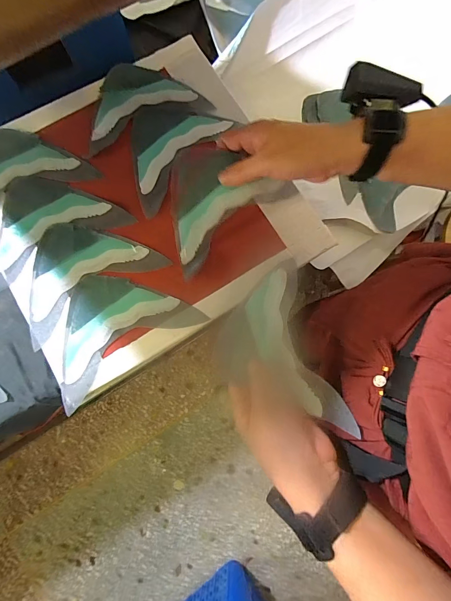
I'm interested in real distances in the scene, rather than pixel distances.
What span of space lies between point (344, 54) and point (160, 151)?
0.451 m

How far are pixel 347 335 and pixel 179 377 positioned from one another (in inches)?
35.48

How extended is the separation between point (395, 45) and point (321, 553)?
32.38 inches

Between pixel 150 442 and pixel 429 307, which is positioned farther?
pixel 150 442

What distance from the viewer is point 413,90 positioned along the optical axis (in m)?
0.294

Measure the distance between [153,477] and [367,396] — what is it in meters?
1.043

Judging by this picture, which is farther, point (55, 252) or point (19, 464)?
point (19, 464)

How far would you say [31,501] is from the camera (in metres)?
1.071

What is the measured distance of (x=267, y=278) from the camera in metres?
0.338

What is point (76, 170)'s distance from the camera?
41.2cm

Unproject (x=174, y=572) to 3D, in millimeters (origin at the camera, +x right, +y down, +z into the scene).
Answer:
(-171, 911, 1030)

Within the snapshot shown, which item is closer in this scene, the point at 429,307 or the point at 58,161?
the point at 429,307

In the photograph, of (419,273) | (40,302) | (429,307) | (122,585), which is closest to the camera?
(429,307)

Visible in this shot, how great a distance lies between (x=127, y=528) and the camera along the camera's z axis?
1.063 meters

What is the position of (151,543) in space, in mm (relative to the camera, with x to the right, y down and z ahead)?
(-254, 830, 1052)

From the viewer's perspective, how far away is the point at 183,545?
1055 mm

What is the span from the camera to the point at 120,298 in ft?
1.244

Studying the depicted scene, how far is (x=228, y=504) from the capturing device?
1.090 metres

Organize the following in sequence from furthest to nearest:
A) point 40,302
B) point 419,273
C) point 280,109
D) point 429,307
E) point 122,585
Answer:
point 122,585
point 280,109
point 40,302
point 419,273
point 429,307

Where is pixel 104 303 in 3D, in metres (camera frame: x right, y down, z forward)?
(-0.148, 0.004, 0.378)

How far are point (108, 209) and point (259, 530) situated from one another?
1175 mm

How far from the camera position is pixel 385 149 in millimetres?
286

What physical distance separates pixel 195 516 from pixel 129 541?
0.235 meters
